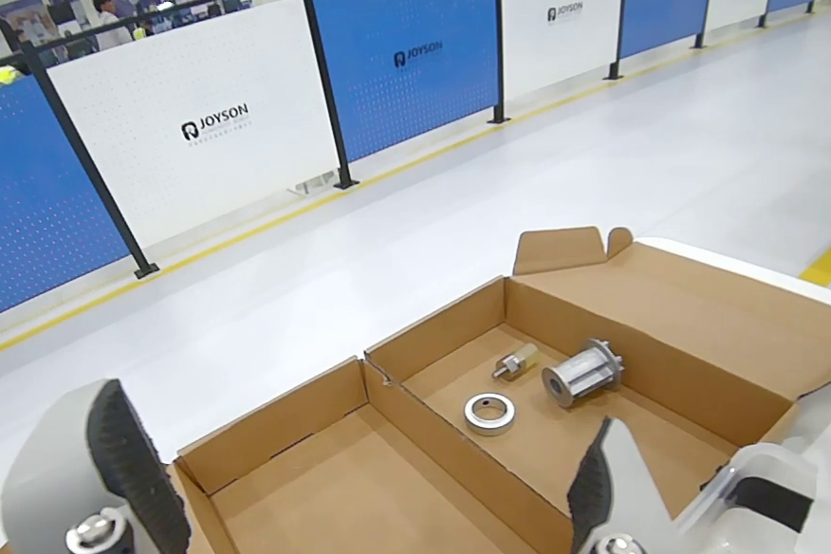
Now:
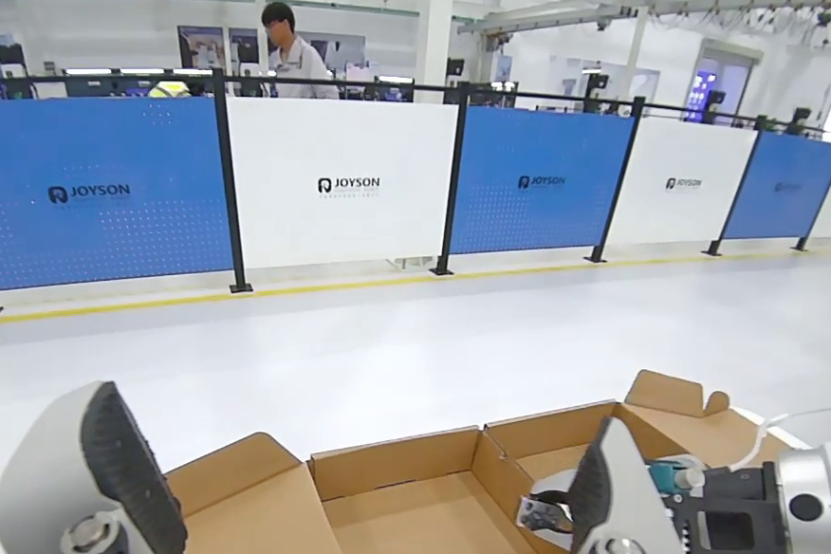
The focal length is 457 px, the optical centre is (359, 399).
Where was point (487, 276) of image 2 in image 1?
[394, 173]
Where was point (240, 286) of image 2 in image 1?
[144, 268]
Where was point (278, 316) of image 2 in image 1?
[192, 287]
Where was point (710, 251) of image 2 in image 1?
[612, 76]
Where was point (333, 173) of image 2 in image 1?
[195, 114]
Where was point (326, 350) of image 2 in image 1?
[252, 306]
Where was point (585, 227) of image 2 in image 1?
[480, 88]
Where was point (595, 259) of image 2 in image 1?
[498, 120]
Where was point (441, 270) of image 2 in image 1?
[346, 183]
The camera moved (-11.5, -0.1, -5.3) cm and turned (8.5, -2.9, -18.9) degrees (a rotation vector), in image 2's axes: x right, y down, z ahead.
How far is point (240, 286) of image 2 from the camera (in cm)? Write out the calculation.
Same point in image 1: (144, 268)
Lens distortion: small
Without the rotation = (144, 268) rotated by (-8.5, 2.9, 18.9) degrees = (219, 285)
Disparity in x = 219 - 240 = -21 px
Pixels from centre = 219 - 359 = -140 px
Depth = (focal length · move right - pixels from centre · move ahead) / disparity = (457 · (-11.5) - (-140) · (-5.3)) / (-21) = (-5255.5 - 742) / (-21) = -5997.5 / (-21) = 285.6 cm
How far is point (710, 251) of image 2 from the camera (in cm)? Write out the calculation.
Same point in image 1: (612, 76)
Lens distortion: too large to triangulate
Estimated depth ≈ 408.1 cm
